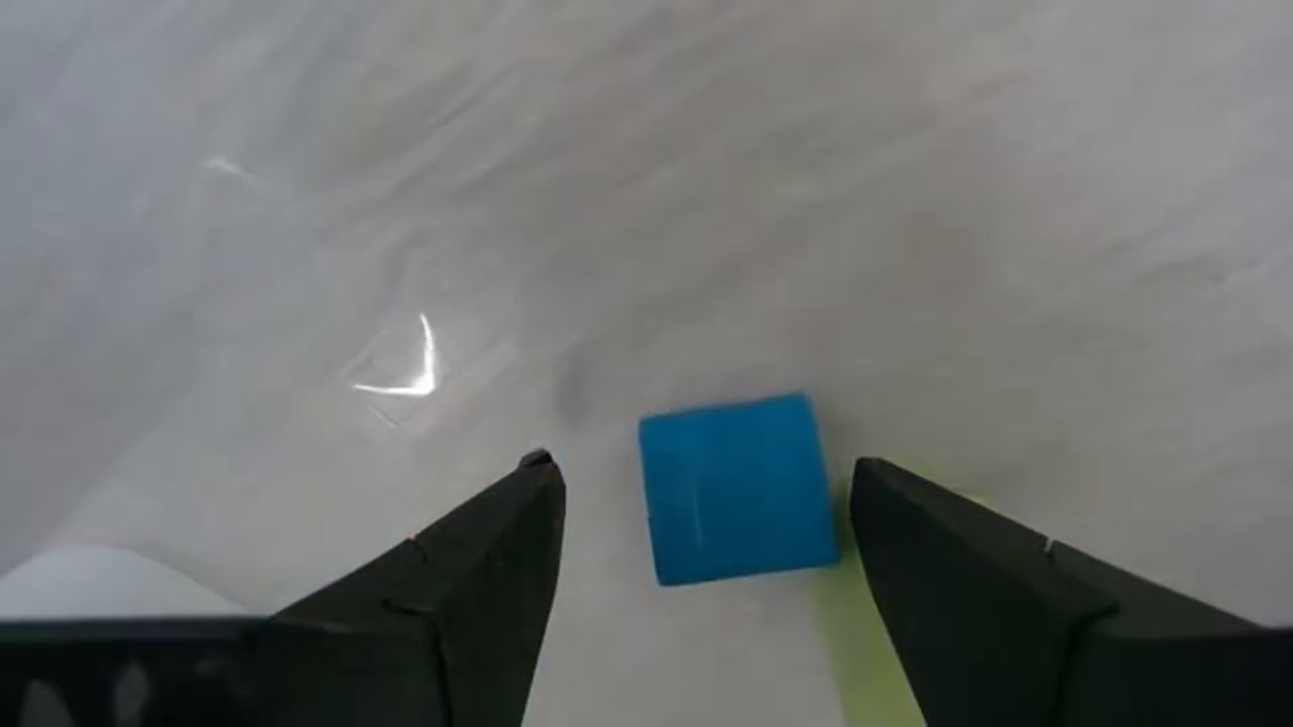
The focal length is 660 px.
* **gripper opening for the small blue block:** 3 centimetres.
* **the small blue block camera distance:** 11 centimetres.
